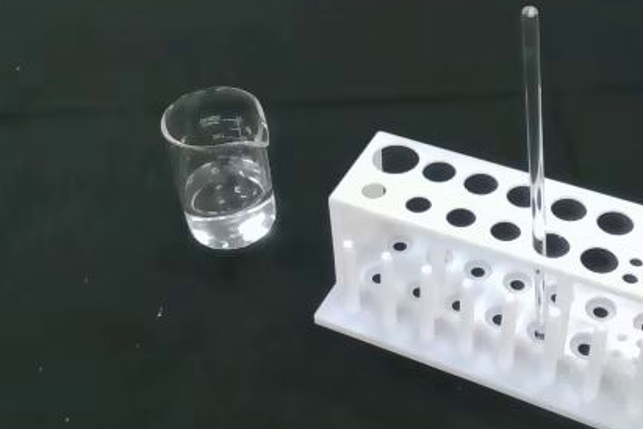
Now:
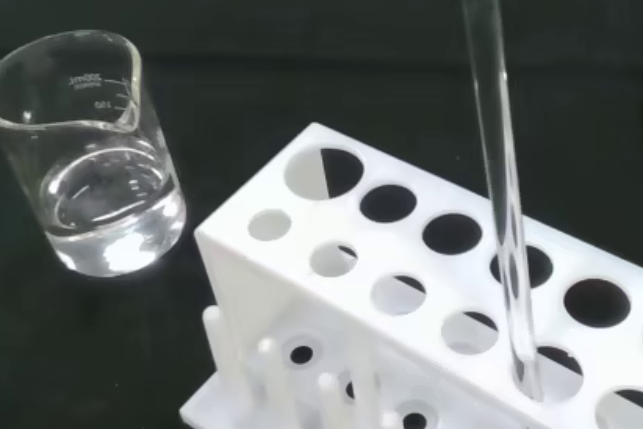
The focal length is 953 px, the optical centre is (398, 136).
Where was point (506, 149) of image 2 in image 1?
[539, 120]
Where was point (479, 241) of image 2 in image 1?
[497, 187]
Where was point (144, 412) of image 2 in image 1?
[288, 322]
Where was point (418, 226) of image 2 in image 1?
[460, 182]
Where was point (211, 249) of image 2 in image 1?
[340, 208]
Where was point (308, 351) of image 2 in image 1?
[380, 277]
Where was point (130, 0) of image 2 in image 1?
[179, 68]
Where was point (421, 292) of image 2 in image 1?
[473, 215]
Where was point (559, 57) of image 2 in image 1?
[495, 85]
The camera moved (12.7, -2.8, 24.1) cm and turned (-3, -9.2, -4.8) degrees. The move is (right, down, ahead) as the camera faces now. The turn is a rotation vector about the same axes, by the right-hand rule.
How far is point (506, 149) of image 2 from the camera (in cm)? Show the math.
Same point in image 1: (539, 120)
Lens distortion: small
Without the rotation = (539, 120) rotated by (3, 9.2, 4.8) degrees = (704, 87)
Shift in x = 704 - 506 = 198 px
Pixels from centre = 704 - 398 = 306 px
Depth = (focal length * move right - pixels from centre * move ahead) / shift = (953 * 12.7 - 306 * 24.1) / 198 = (12103.1 - 7374.6) / 198 = 4728.5 / 198 = 23.9 cm
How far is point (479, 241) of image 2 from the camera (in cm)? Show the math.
Same point in image 1: (497, 187)
Lens distortion: small
Without the rotation = (497, 187) rotated by (3, 9.2, 4.8) degrees = (653, 153)
Shift in x = 653 - 479 = 174 px
Pixels from centre = 653 - 398 = 255 px
Depth = (focal length * move right - pixels from centre * move ahead) / shift = (953 * 12.7 - 255 * 24.1) / 174 = (12103.1 - 6145.5) / 174 = 5957.6 / 174 = 34.2 cm
